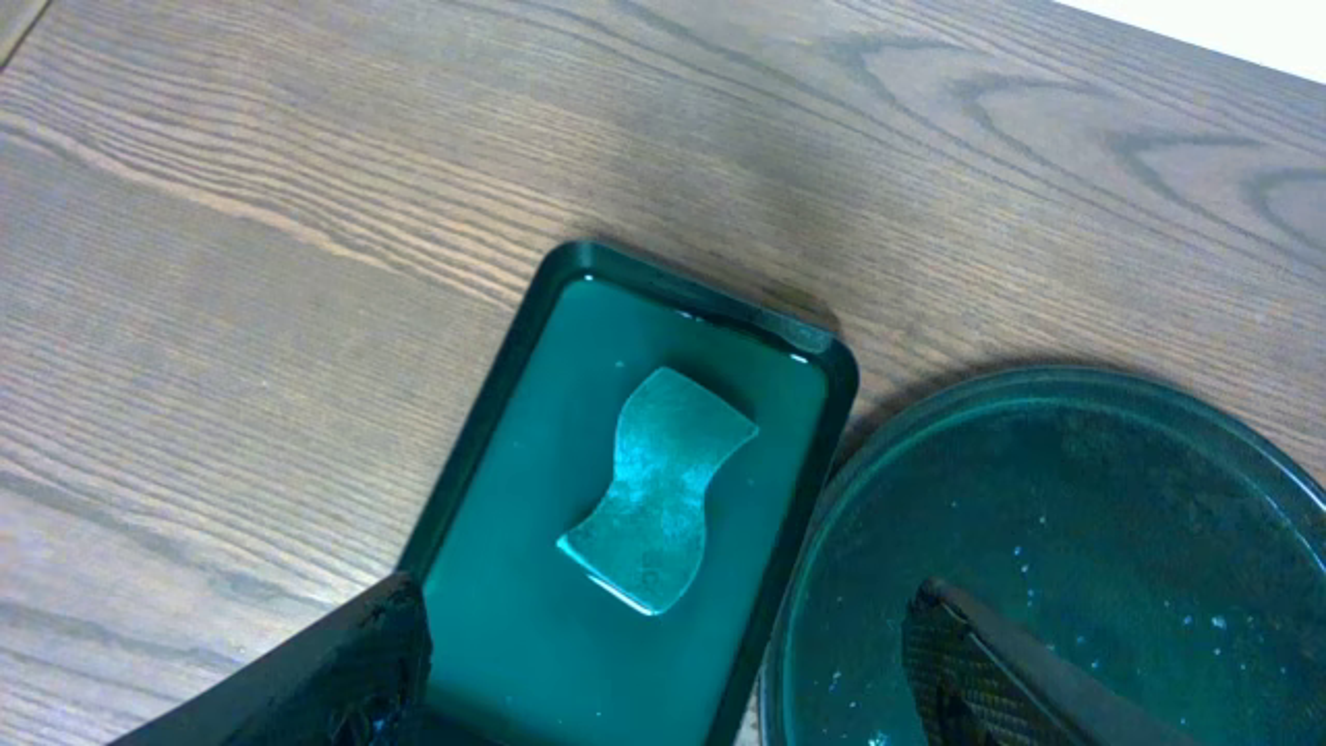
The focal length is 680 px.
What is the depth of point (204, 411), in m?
0.390
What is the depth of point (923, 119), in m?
0.460
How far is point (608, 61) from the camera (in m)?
0.463
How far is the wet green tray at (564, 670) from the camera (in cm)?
36.8
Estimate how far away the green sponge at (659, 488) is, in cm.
36.6
